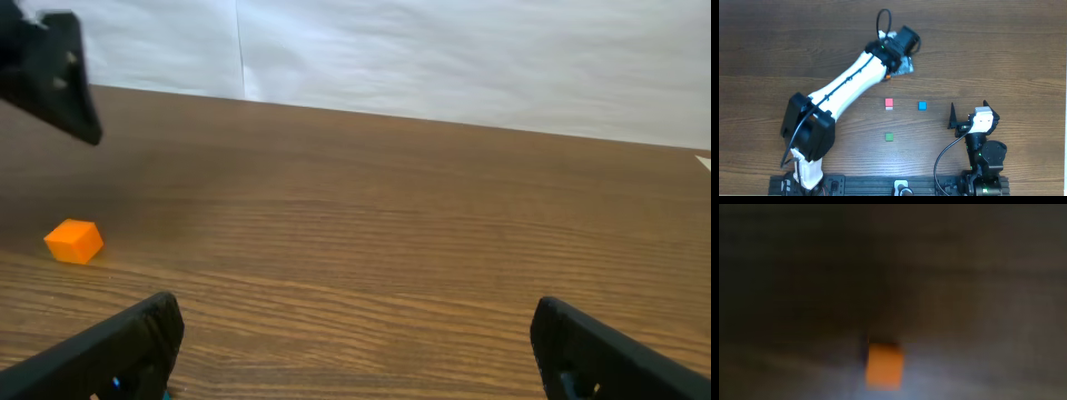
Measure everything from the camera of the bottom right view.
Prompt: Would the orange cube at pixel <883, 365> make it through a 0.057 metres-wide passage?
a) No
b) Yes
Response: b) Yes

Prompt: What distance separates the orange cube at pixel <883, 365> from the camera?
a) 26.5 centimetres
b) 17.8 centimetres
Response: b) 17.8 centimetres

